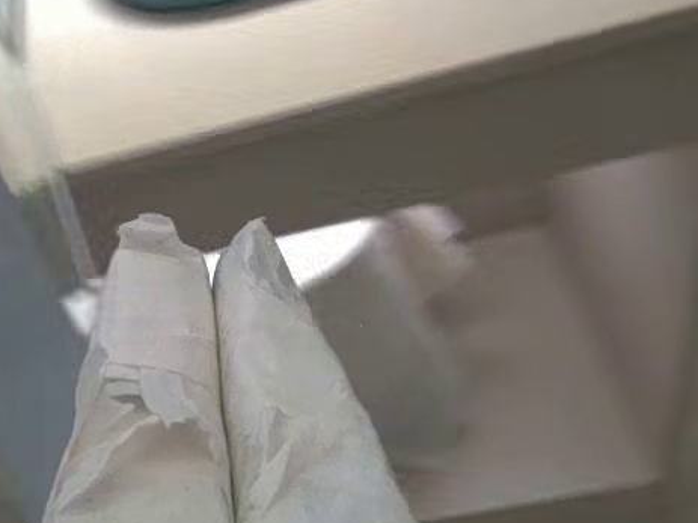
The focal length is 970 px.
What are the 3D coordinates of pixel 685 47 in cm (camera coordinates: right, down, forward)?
(17.6, -11.5, 60.0)

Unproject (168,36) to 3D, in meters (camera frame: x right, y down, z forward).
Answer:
(-0.120, -0.147, 0.646)

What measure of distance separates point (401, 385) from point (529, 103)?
1.188 ft

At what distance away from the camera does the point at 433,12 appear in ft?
2.018

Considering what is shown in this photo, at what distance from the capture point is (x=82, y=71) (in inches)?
24.91

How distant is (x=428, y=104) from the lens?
58.6 cm

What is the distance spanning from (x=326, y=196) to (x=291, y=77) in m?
0.075

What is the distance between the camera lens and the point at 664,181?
2.500 feet

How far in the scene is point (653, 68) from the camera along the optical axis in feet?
1.988

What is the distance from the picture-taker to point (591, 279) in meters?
1.008

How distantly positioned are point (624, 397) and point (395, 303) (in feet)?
0.881

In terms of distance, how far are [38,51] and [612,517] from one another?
673 mm

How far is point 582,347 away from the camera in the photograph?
1044mm

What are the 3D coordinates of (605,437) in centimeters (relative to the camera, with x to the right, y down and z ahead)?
(23.0, 16.6, 97.5)

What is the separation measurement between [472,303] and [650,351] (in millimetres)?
237

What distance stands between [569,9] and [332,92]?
0.136 m

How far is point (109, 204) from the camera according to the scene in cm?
58.2

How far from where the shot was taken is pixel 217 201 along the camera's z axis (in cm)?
60.1
